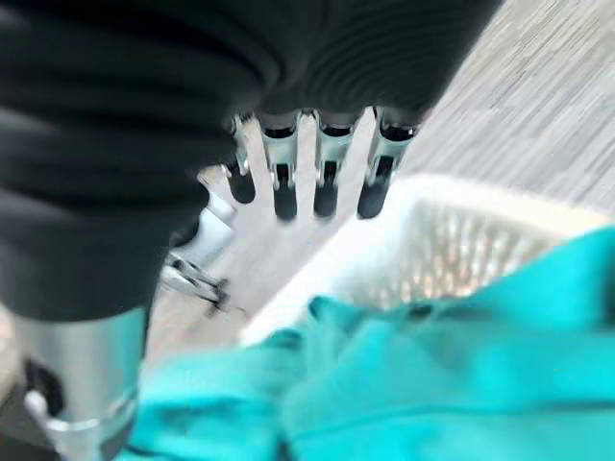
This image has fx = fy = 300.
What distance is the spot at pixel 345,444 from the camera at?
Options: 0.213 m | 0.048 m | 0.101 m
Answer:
0.101 m
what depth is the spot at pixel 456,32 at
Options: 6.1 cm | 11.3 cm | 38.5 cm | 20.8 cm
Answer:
6.1 cm
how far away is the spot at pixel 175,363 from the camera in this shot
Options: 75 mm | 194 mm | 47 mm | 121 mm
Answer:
121 mm
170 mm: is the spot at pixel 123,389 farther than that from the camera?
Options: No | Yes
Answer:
No
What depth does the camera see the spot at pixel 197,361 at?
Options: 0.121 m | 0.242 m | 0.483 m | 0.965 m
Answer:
0.121 m
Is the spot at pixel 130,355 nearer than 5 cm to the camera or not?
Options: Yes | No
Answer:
No
